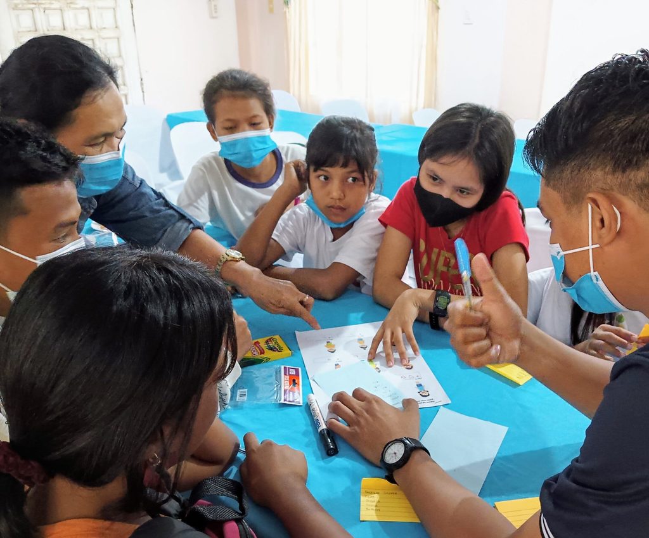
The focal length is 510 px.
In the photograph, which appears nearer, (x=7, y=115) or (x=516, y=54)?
(x=7, y=115)

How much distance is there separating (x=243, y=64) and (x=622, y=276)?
19.8 ft

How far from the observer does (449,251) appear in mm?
1604

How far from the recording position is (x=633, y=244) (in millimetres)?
661

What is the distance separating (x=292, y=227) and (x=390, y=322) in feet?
2.35

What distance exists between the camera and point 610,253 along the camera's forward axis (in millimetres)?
699

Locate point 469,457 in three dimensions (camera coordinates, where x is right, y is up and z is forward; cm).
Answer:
(27, -34, 93)

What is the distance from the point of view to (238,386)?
3.77 ft

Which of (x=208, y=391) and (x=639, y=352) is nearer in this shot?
(x=639, y=352)

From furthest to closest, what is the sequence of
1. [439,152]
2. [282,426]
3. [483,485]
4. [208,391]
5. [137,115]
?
[137,115] > [439,152] > [282,426] > [483,485] > [208,391]

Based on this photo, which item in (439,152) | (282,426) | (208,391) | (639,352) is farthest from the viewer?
(439,152)

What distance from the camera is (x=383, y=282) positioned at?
1548mm

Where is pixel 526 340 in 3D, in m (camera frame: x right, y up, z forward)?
(0.40, -0.14, 1.01)

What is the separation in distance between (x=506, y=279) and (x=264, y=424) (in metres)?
0.82

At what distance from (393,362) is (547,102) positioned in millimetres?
3562

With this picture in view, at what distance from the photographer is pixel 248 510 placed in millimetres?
828

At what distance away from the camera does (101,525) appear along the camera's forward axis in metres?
0.63

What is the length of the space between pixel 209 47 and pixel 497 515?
5.91m

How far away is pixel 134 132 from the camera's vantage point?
389 cm

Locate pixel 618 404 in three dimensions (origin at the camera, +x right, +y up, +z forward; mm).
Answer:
(315, -146, 547)

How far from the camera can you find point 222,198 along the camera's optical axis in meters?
2.26

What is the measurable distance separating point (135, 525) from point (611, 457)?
573 millimetres

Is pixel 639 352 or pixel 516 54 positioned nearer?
pixel 639 352
